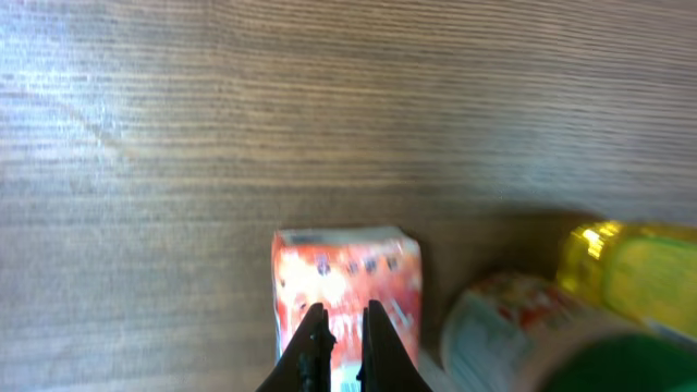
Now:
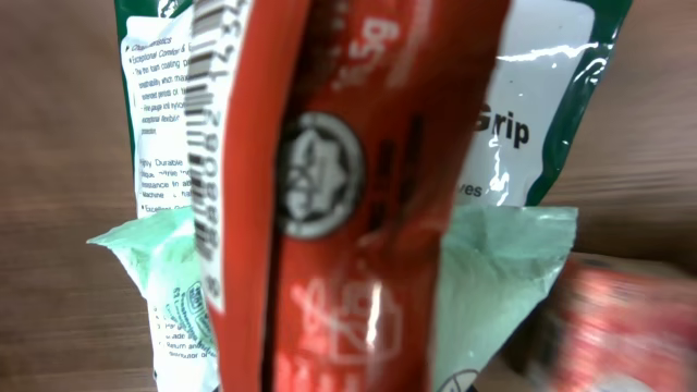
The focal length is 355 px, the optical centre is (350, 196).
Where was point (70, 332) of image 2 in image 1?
out of view
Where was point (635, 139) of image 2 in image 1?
[402, 125]
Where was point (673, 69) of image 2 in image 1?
[435, 56]
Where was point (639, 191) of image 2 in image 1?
[407, 181]
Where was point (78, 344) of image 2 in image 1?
out of view
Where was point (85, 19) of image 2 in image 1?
out of view
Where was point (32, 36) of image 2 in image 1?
out of view
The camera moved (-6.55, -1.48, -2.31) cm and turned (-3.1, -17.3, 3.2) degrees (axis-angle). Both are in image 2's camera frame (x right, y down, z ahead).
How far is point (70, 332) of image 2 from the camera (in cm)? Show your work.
In image 1: out of view, so can't triangulate
Depth ~ 20.9 cm
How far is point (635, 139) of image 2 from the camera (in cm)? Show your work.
In image 1: (402, 125)
Lens distortion: small
With the camera's turn undone = (402, 125) rotated by (3.1, 17.3, -3.2) degrees = (517, 90)
Shift in x = 517 - 635 = -118 px
Pixels from centre = 517 - 350 = 167 px
Depth = (focal length * move right - pixels from centre * move ahead) / shift = (355 * (-6.55) - 167 * (-2.31)) / (-118) = (-2325.25 - (-385.77)) / (-118) = -1939.48 / (-118) = 16.4 cm
